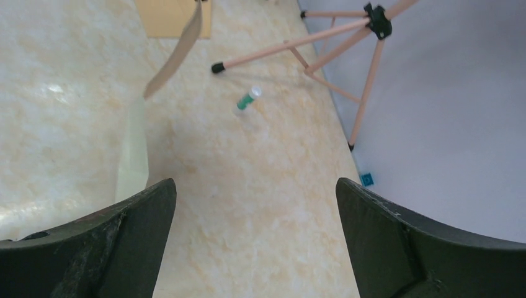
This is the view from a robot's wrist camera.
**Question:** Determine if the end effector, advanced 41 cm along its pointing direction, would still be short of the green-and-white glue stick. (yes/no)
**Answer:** No

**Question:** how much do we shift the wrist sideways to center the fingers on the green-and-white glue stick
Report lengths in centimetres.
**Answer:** Left: 2.5 cm

